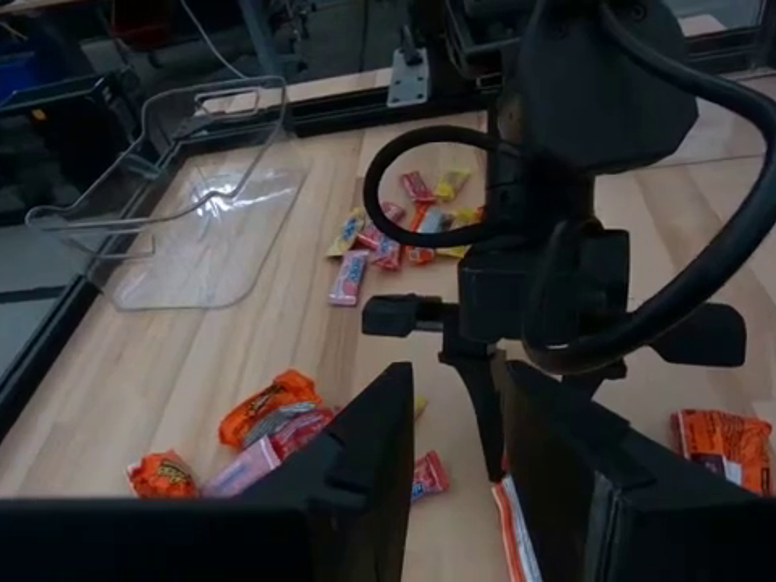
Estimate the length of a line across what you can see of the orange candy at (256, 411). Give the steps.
True size ≈ 6.9 cm
Opposite edges: (218, 433), (312, 382)
Size in pixels = √((312 − 218)² + (433 − 382)²) = 107 px
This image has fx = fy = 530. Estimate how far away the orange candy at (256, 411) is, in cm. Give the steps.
Distance = focal length × true size ÷ size in pixels = 530 × 6.9 ÷ 107 = 34.2 cm
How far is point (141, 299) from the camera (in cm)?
48.8
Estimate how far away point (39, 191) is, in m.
2.409
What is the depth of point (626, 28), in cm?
17.2
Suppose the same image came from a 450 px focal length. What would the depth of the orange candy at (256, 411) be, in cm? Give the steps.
Distance = focal length × true size ÷ size in pixels = 450 × 6.9 ÷ 107 = 29.0 cm
